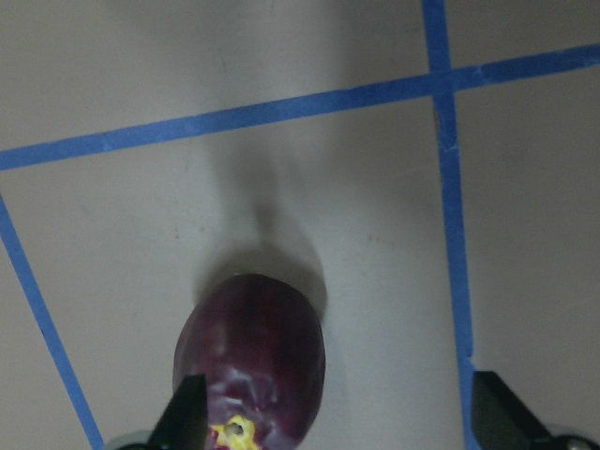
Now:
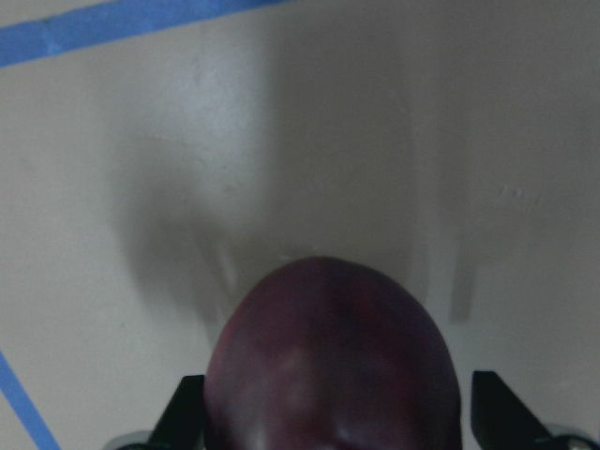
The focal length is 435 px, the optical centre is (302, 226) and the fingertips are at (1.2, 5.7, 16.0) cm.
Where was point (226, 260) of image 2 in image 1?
[200, 273]
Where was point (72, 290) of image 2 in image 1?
[105, 288]
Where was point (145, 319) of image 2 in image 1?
[149, 310]
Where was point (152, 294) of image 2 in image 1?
[155, 295]
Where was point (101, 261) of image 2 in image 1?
[125, 271]
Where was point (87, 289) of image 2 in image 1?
[115, 288]
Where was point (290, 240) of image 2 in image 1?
[239, 263]
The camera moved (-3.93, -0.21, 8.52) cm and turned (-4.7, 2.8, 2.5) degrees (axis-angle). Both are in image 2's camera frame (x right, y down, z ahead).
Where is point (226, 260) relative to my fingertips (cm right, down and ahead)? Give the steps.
Same point in image 1: (200, 273)
Lens distortion: small
Corrected for the turn = (200, 273) rotated by (4.7, -2.8, -2.5) degrees = (179, 242)
Shift in x = 179 - 226 = -47 px
Pixels from centre = 179 - 302 = -123 px
Depth = (focal length × move right - pixels from centre × move ahead) / shift = (435 × (-3.93) - (-123) × 8.52) / (-47) = (-1709.55 - (-1047.96)) / (-47) = -661.59 / (-47) = 14.1 cm
Right of the camera = (x - centre x) × depth / focal length = (226 - 302) × 14.1 / 435 = -2.5 cm
Down from the camera = (y - centre y) × depth / focal length = (260 - 226) × 14.1 / 435 = 1.1 cm
Offset = (right, down, depth) - fingertips = (-2.5, 1.1, 14.1) - (1.2, 5.7, 16.0) = (-3.7, -4.6, -1.9) cm
Is that point where the fingertips would close? no
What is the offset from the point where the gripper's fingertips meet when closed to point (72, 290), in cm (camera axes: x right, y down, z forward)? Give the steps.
Same point in image 1: (105, 288)
Lens distortion: small
Corrected for the turn = (105, 288) rotated by (4.7, -2.8, -2.5) degrees = (83, 262)
Shift in y = 262 - 290 = -28 px
Pixels from centre = 262 - 226 = 36 px
Depth = (focal length × move down - pixels from centre × move ahead) / shift = (435 × (-0.21) - 36 × 8.52) / (-28) = (-91.35 - 306.72) / (-28) = -398.07 / (-28) = 14.2 cm
Right of the camera = (x - centre x) × depth / focal length = (72 - 302) × 14.2 / 435 = -7.5 cm
Down from the camera = (y - centre y) × depth / focal length = (290 - 226) × 14.2 / 435 = 2.1 cm
Offset = (right, down, depth) - fingertips = (-7.5, 2.1, 14.2) - (1.2, 5.7, 16.0) = (-8.7, -3.6, -1.8) cm
Is that point where the fingertips would close? no
